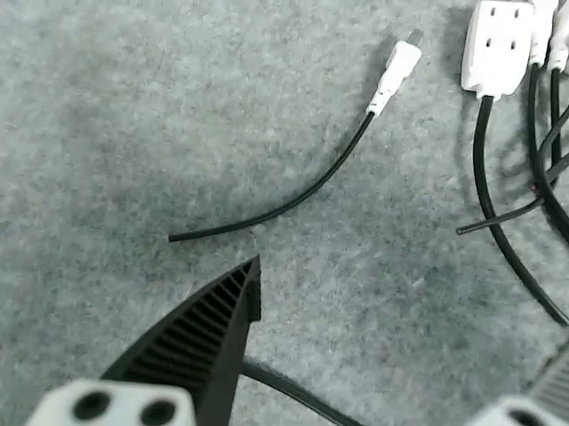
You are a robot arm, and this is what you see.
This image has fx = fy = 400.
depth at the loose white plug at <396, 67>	20.9cm
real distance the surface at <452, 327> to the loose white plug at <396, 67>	13.2cm
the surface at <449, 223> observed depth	20.0cm
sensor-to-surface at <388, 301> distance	18.8cm
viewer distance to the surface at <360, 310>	18.8cm
